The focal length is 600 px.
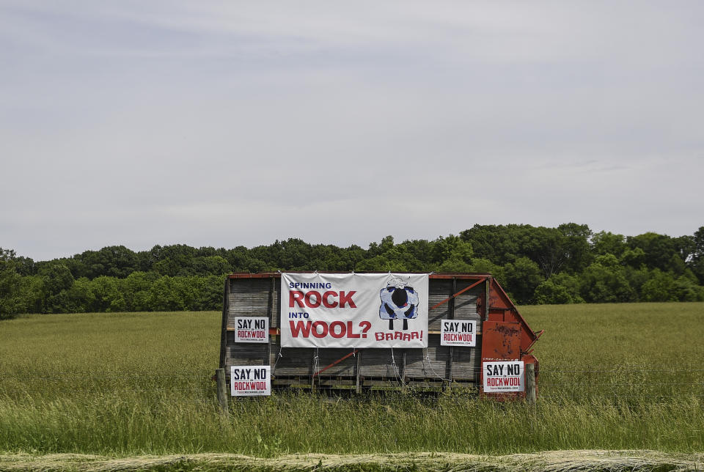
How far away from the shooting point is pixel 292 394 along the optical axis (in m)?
11.2

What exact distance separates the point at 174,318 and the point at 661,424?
57.2 metres

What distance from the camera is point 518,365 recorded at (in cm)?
1123

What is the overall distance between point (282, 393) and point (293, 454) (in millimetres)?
3292

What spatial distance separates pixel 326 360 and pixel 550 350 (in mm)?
14977

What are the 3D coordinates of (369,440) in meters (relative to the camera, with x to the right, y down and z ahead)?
(0.24, 2.89, 8.51)

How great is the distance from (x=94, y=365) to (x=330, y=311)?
43.1 ft

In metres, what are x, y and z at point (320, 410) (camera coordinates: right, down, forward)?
(-0.51, 2.84, 9.80)

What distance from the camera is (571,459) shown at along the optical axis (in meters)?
6.93

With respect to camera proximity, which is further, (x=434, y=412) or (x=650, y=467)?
(x=434, y=412)

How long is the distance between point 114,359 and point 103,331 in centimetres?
2570

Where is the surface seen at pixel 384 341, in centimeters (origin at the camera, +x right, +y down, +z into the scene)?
(62, 202, 1150)

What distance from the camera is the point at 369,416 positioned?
982 cm

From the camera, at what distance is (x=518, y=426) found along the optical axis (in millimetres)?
8891

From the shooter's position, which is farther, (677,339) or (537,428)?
(677,339)

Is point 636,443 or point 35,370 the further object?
point 35,370

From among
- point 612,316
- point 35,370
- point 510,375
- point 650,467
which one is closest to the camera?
point 650,467

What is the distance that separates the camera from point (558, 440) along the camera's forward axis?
844 cm

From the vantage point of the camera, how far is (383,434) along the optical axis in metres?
8.77

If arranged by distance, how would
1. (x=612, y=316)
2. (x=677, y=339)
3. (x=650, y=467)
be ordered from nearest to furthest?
1. (x=650, y=467)
2. (x=677, y=339)
3. (x=612, y=316)

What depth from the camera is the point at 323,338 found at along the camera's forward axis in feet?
38.0

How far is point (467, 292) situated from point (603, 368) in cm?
805

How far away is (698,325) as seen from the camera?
134 ft
